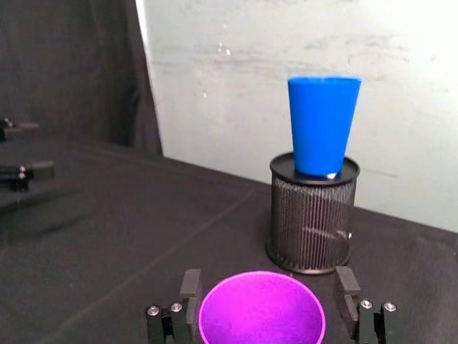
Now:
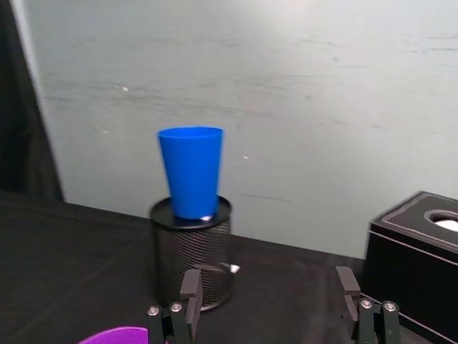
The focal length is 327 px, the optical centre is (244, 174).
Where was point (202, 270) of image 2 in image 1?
[322, 231]
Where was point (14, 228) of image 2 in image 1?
[131, 177]
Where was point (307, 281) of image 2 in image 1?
[431, 259]
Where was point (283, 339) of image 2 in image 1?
[410, 315]
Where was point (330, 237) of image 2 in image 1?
[440, 220]
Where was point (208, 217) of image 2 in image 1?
[333, 175]
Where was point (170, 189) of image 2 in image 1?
[293, 143]
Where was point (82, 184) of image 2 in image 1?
[181, 146]
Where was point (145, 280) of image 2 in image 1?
[254, 236]
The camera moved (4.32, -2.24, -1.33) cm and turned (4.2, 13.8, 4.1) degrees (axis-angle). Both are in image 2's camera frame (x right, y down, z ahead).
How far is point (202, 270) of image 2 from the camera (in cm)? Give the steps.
Same point in image 1: (322, 231)
Lens distortion: small
Corrected for the turn = (322, 231) rotated by (-4.2, -13.8, -4.1) degrees = (247, 251)
Shift in x = 247 - 202 = 45 px
Pixels from centre = 247 - 244 = 3 px
Depth = (focal length × move right - pixels from centre × move ahead) / shift = (327 × 4.32 - 3 × (-1.33)) / 45 = (1412.64 - (-3.99)) / 45 = 1416.63 / 45 = 31.5 cm
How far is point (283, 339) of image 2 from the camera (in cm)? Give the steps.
Same point in image 1: (410, 315)
Lens distortion: small
Corrected for the turn = (410, 315) rotated by (-4.2, -13.8, -4.1) degrees = (333, 321)
Shift in x = 333 - 283 = 50 px
Pixels from centre = 333 - 244 = 89 px
Depth = (focal length × move right - pixels from centre × move ahead) / shift = (327 × 4.32 - 89 × (-1.33)) / 50 = (1412.64 - (-118.37)) / 50 = 1531.01 / 50 = 30.6 cm
